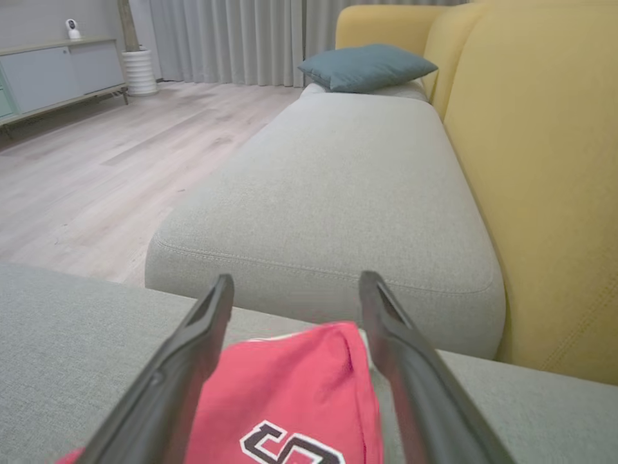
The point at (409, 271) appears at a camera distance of 17 inches.
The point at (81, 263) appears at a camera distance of 37 inches.
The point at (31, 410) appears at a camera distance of 8 inches.
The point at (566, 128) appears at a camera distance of 16 inches.
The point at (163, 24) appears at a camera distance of 132 inches.
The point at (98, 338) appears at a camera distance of 11 inches.
